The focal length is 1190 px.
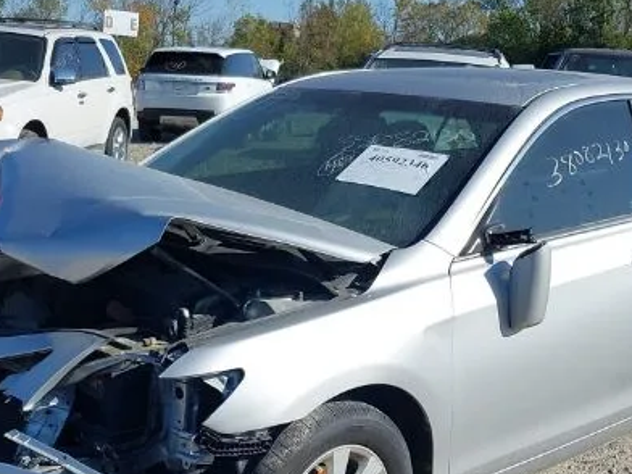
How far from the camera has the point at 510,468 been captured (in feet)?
13.9

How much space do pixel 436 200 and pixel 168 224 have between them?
1115 millimetres

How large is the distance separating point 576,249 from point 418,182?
0.65m

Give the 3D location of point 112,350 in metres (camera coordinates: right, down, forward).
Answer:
(-0.58, 0.32, 3.39)

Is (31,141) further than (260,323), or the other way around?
(31,141)

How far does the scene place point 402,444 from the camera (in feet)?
12.2

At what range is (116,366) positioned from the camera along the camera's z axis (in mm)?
3349

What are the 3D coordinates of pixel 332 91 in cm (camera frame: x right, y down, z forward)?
(7, -61, 511)

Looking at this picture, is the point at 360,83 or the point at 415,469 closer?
the point at 415,469

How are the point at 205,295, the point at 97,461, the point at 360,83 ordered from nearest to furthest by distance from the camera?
the point at 97,461 → the point at 205,295 → the point at 360,83

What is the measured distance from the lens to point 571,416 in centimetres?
444

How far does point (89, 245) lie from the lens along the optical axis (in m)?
3.44

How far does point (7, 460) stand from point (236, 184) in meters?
1.76

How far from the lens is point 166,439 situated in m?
3.25

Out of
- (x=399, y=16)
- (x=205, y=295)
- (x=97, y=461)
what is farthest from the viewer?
(x=399, y=16)

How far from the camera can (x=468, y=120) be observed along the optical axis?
4.57m

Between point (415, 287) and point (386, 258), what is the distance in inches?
5.2

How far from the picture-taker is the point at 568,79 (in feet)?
16.6

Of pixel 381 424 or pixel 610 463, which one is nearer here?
pixel 381 424

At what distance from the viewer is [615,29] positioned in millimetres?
42544

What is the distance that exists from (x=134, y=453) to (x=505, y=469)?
1.52 m

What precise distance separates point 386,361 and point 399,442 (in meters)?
0.27

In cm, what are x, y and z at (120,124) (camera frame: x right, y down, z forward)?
(-229, -130, 1402)
